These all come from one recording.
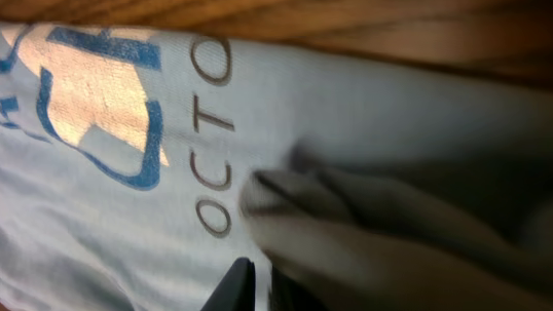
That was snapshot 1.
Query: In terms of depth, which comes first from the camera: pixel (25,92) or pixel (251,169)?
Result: Pixel (251,169).
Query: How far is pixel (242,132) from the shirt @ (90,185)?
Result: 8.9 cm.
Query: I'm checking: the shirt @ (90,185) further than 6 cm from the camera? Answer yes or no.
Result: Yes.
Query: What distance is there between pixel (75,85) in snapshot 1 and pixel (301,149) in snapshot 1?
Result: 8.4 cm.
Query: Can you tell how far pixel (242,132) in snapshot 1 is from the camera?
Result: 9.6 cm.
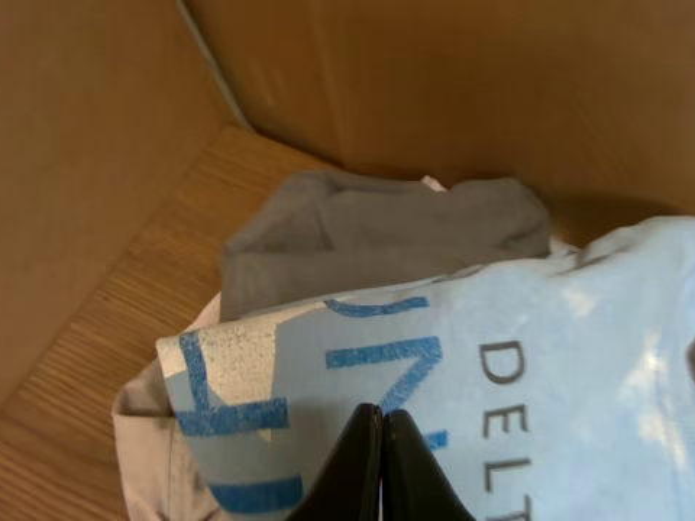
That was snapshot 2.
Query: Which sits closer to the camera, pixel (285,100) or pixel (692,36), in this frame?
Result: Pixel (692,36).
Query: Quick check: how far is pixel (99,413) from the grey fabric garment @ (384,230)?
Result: 22.1 cm.
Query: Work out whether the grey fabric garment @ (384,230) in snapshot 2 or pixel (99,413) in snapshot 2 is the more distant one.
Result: Pixel (99,413) in snapshot 2.
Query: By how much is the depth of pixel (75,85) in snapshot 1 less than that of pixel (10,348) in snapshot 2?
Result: 19.4 cm.
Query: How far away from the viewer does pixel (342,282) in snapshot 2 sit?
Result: 25.6 cm.
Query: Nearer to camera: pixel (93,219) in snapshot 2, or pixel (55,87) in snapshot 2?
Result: Pixel (55,87) in snapshot 2.
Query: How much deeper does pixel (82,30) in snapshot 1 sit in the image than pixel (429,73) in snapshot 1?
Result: 4.0 cm.
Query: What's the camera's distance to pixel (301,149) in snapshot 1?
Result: 9.0 cm.
